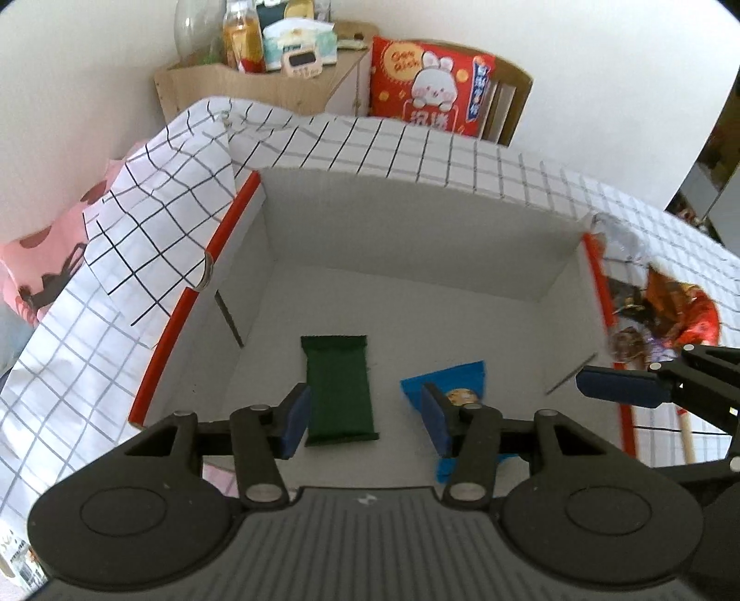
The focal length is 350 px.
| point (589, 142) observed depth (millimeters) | 950 |
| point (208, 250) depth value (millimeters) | 204 |
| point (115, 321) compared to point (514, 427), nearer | point (514, 427) |
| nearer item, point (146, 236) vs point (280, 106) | point (146, 236) |
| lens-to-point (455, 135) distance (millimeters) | 501 |
